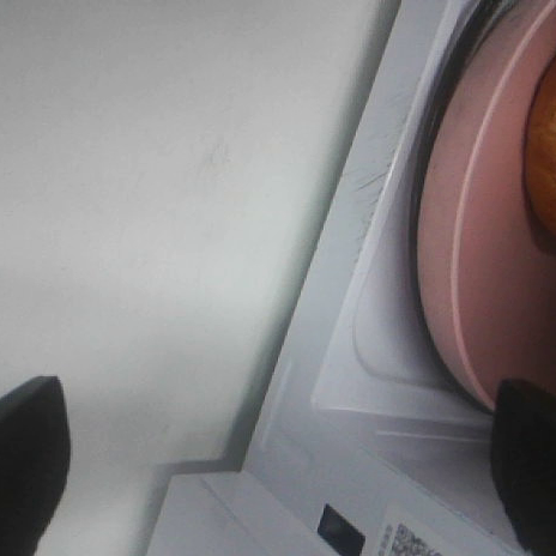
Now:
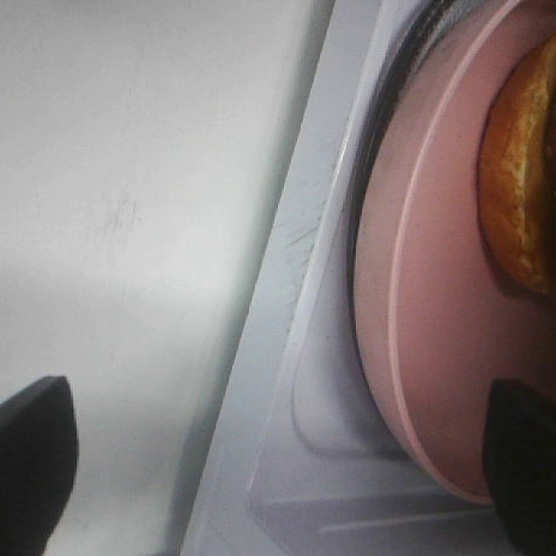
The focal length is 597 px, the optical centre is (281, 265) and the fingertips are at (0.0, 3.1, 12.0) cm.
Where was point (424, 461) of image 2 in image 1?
[475, 386]
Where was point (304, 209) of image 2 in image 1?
[375, 157]
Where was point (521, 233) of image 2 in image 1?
out of view
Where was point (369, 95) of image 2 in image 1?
[440, 58]
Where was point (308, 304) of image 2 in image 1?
[374, 240]
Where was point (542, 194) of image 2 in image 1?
out of view
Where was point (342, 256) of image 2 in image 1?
[406, 199]
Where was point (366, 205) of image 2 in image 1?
[435, 150]
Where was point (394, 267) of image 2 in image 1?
[461, 205]
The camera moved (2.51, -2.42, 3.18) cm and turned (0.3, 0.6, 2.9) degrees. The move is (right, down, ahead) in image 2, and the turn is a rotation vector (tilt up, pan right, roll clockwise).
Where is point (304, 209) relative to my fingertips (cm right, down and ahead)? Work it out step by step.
Same point in image 1: (375, 157)
Lens distortion: small
Corrected for the turn = (375, 157) rotated by (-0.3, -0.6, -2.9) degrees = (363, 156)
Disparity in x = 363 - 304 = 59 px
Pixels from centre = 363 - 281 = 82 px
Depth = (focal length * move right - pixels from centre * move ahead) / disparity = (597 * 2.51 - 82 * 3.18) / 59 = (1498.47 - 260.76) / 59 = 1237.71 / 59 = 21.0 cm
Right of the camera = (x - centre x) * depth / focal length = (304 - 281) * 21.0 / 597 = 0.8 cm
Down from the camera = (y - centre y) * depth / focal length = (209 - 265) * 21.0 / 597 = -2.0 cm
Offset = (right, down, depth) - fingertips = (0.8, -2.0, 21.0) - (0.0, 3.1, 12.0) = (0.8, -5.1, 9.0) cm
Between the fingers? no
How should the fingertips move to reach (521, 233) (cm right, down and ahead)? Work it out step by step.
Same point in image 1: out of view, so can't triangulate
Depth by eye ~ 22.1 cm
Right of the camera = (x - centre x) * depth / focal length = (521 - 281) * 22.1 / 597 = 8.9 cm
Down from the camera = (y - centre y) * depth / focal length = (233 - 265) * 22.1 / 597 = -1.2 cm
Offset = (right, down, depth) - fingertips = (8.9, -1.2, 22.1) - (0.0, 3.1, 12.0) = (8.9, -4.3, 10.1) cm
Between the fingers? no
